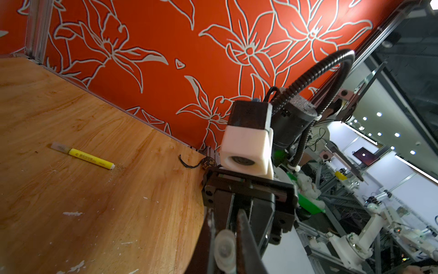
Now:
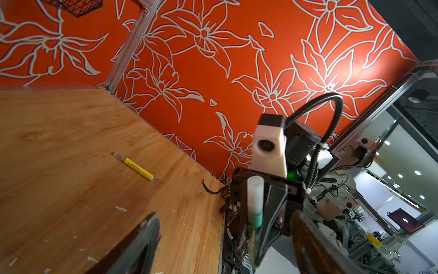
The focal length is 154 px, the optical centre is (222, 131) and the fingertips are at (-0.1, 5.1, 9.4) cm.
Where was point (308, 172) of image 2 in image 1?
[297, 150]
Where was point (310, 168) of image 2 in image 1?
[300, 146]
